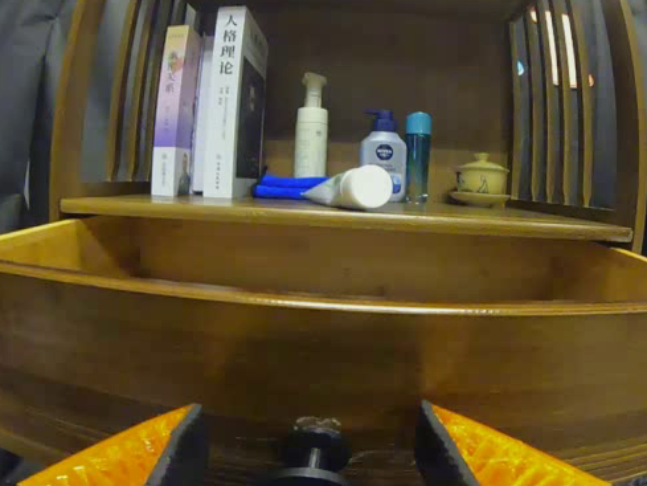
Q1. How much distance separates the camera from the spot at pixel (9, 382)?
(A) 34.4 cm (B) 3.8 cm (C) 7.9 cm (D) 16.5 cm
A1. (D) 16.5 cm

Q2. How much distance separates the camera from the spot at pixel (53, 90)?
(A) 123.0 cm (B) 31.2 cm (C) 77.9 cm (D) 49.3 cm
A2. (C) 77.9 cm

Q3. How much distance separates the camera from the spot at pixel (467, 358)?
(A) 14.4 cm (B) 7.5 cm (C) 52.4 cm (D) 27.5 cm
A3. (A) 14.4 cm

Q4. How much distance separates the camera from the spot at pixel (580, 64)?
(A) 82.0 cm (B) 39.5 cm (C) 170.2 cm
A4. (B) 39.5 cm

